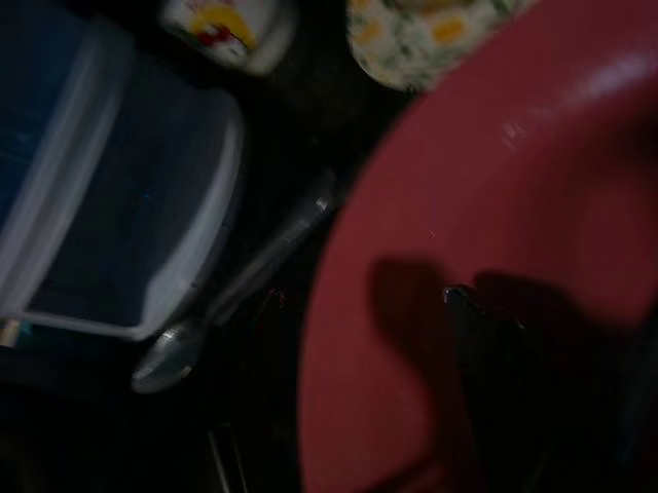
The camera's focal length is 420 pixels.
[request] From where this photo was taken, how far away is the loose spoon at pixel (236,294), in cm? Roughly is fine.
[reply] approximately 26cm
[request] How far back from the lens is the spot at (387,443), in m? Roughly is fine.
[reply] approximately 0.13m
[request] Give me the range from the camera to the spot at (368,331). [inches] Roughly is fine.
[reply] approximately 6in
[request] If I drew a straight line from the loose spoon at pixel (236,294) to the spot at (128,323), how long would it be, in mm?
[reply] approximately 92mm
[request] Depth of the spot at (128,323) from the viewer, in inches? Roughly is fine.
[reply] approximately 11in
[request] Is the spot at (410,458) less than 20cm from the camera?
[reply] yes
